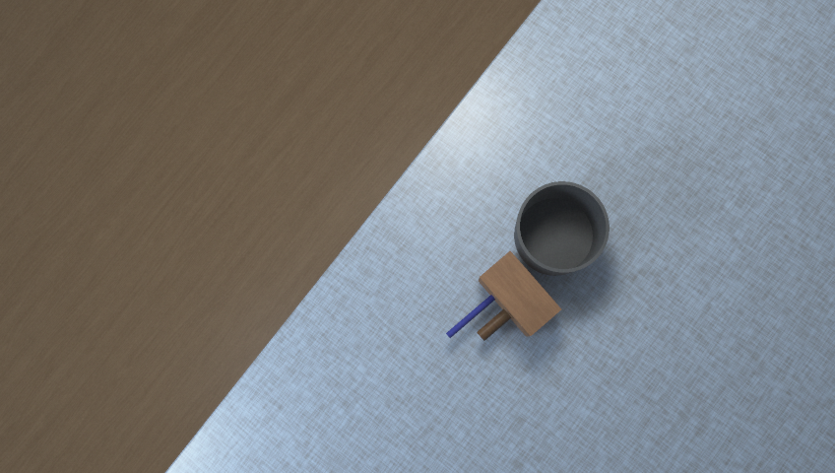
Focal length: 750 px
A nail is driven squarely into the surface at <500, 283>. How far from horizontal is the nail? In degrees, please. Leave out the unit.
90

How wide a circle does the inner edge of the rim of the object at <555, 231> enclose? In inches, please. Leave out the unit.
3.6

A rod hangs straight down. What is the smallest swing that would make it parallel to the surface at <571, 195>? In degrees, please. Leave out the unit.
2

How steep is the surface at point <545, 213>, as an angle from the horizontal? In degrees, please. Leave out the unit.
0

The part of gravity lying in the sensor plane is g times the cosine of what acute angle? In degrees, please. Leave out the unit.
82

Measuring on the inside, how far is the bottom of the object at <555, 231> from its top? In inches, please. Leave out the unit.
2.6

